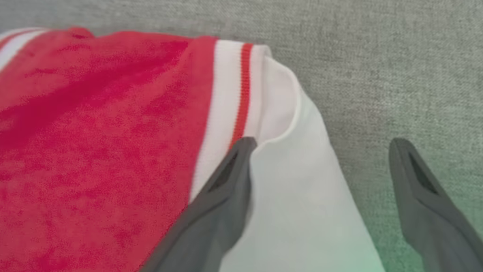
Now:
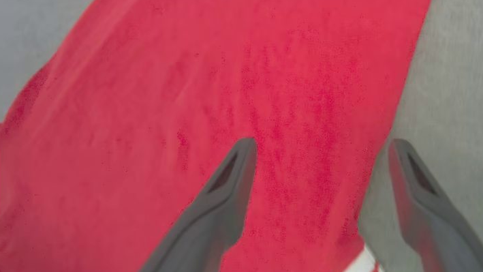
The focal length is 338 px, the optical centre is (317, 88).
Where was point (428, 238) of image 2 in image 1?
on the gripper
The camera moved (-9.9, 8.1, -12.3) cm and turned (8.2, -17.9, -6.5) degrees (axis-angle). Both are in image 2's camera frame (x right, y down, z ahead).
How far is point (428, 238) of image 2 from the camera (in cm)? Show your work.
Match in image 1: it moves with the camera, so can't triangulate
Depth by eye: about 7.6 cm
